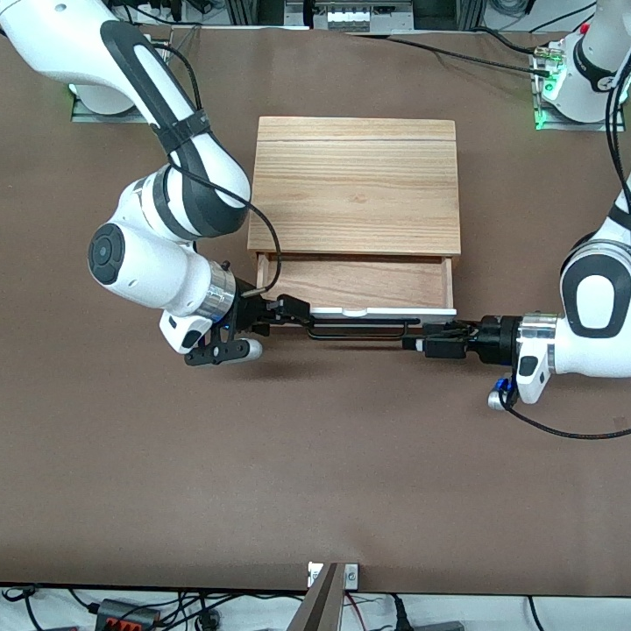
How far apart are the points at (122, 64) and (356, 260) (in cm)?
50.6
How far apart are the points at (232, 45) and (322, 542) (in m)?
1.10
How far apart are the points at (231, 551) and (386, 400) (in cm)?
37.5
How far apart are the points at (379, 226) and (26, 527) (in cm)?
79.8
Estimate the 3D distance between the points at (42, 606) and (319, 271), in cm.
73.2
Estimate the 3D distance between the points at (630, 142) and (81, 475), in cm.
129.3
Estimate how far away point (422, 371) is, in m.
1.08
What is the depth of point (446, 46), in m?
1.32
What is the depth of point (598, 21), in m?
1.06
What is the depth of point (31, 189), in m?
1.21
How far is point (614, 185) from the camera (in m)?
1.21
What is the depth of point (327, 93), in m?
1.28
